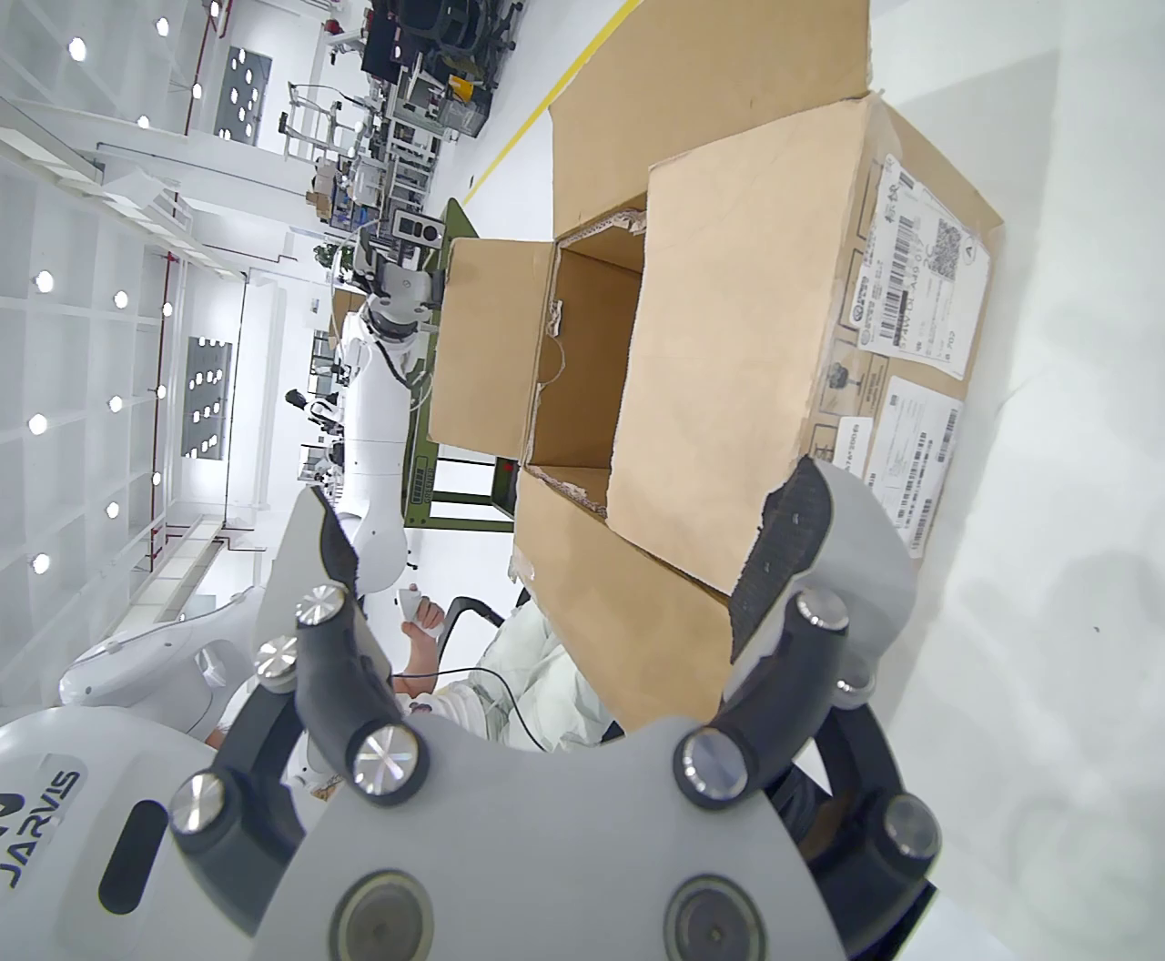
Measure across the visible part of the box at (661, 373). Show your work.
Physical size ≈ 43.4 cm
Edge pixels: (514, 562), (876, 97)
Apparent size = sqrt((876 - 514)^2 + (562 - 97)^2) = 589 px
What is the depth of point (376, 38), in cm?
334.4
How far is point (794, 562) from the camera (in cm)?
8.2
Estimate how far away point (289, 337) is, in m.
6.016
